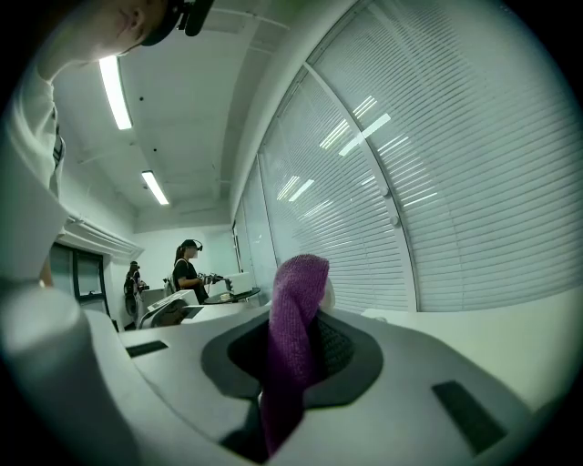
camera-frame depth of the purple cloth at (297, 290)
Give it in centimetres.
8.2
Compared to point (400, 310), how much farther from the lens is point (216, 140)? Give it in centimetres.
175.1
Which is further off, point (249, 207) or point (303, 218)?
point (249, 207)
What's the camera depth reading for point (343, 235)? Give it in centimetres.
62.0
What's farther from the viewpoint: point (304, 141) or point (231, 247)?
point (231, 247)
